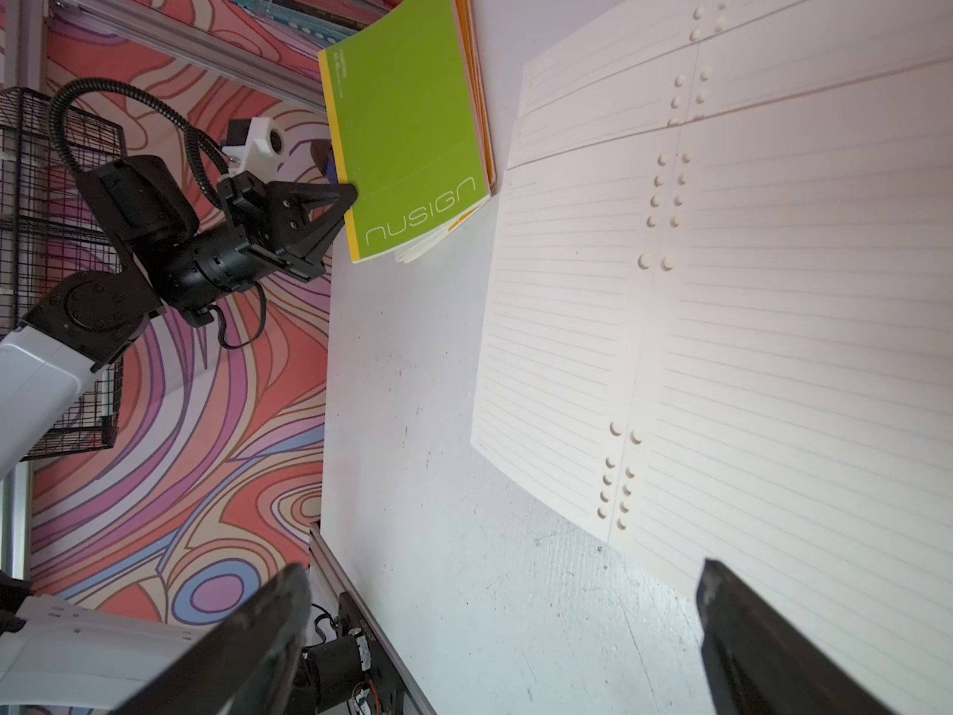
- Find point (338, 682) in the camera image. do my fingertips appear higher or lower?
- higher
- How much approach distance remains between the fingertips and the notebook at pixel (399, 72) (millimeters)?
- 394 millimetres
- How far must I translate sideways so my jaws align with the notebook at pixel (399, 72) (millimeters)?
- 107 millimetres to the left
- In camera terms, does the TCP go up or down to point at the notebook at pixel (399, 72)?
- up
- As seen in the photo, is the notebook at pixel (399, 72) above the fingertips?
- yes
